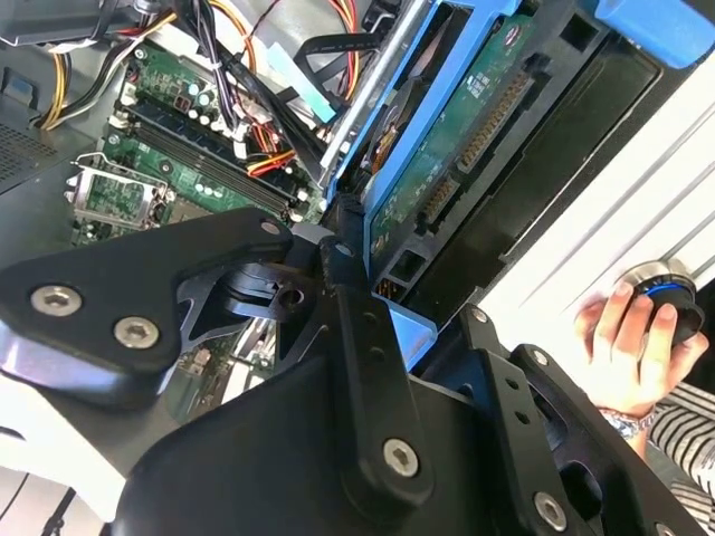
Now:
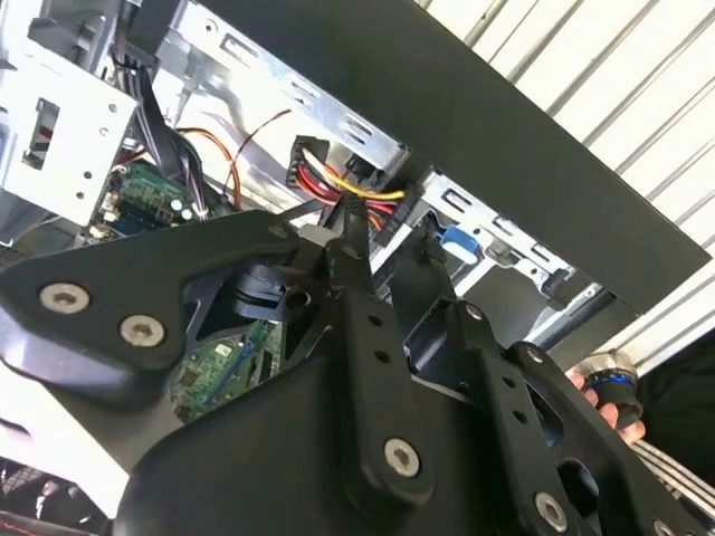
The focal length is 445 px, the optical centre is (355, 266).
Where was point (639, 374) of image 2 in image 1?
[697, 286]
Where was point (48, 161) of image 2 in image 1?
out of view
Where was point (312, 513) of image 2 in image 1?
on the gripper
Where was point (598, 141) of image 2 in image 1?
out of view
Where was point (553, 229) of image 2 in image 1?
out of view
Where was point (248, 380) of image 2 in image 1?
hidden
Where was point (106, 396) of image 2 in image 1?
on the gripper
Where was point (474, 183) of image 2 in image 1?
out of view
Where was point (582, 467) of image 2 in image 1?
on the gripper
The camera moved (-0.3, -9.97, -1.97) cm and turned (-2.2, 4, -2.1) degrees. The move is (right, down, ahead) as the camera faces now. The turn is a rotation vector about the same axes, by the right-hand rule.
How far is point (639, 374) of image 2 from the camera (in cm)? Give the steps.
Match in image 1: (697, 286)
Lens distortion: small
Without the rotation = (697, 286) rotated by (2.2, -4, 2.1) degrees = (649, 280)
Shift in y = 280 - 374 = -94 px
Pixels from centre = 280 - 266 = 14 px
Depth = (focal length * move down - pixels from centre * move ahead) / shift = (445 * (-9.97) - 14 * (-1.97)) / (-94) = (-4436.65 - (-27.58)) / (-94) = -4409.07 / (-94) = 46.9 cm
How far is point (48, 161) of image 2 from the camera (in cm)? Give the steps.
Match in image 1: out of view, so can't triangulate
Depth: about 16.4 cm
